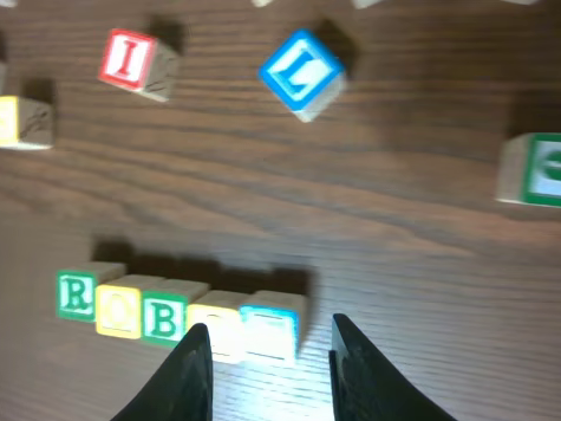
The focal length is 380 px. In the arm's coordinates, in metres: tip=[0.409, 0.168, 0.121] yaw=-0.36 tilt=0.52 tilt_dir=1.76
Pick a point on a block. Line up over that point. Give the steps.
Block: at (555, 169)
Going straight down, the gripper lands at: (326, 275)
Error right in the image ~ 0.098 m
Error up in the image ~ 0.054 m
Image right, in the arm's axes = (cos(yaw), sin(yaw)) = (cos(-0.36), sin(-0.36)) = (0.936, -0.352)
Image up, in the arm's axes = (-sin(yaw), cos(yaw)) = (0.352, 0.936)
Move = error right * image right + error up * image up = 0.098 * (0.936, -0.352) + 0.054 * (0.352, 0.936) = (0.111, 0.016) m
Goal = tip + move = (0.409, 0.168) + (0.111, 0.016) = (0.520, 0.184) m
Length of the move = sqrt(0.111**2 + 0.016**2) = 0.112 m
Lined up before moving (within 0.02 m)? 0.112 >= 0.02, so no
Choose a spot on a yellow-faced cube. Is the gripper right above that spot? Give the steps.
Yellow-faced cube: at (15, 117)
Going straight down, the gripper lands at: (326, 275)
Error right in the image ~ -0.189 m
Error up in the image ~ 0.094 m
Image right, in the arm's axes = (cos(yaw), sin(yaw)) = (cos(-0.36), sin(-0.36)) = (0.936, -0.352)
Image up, in the arm's axes = (-sin(yaw), cos(yaw)) = (0.352, 0.936)
Move = error right * image right + error up * image up = -0.189 * (0.936, -0.352) + 0.094 * (0.352, 0.936) = (-0.144, 0.155) m
Goal = tip + move = (0.409, 0.168) + (-0.144, 0.155) = (0.265, 0.323) m
Length of the move = sqrt((-0.144)**2 + 0.155**2) = 0.212 m
Lined up (within 0.02 m)? 0.212 >= 0.02, so no
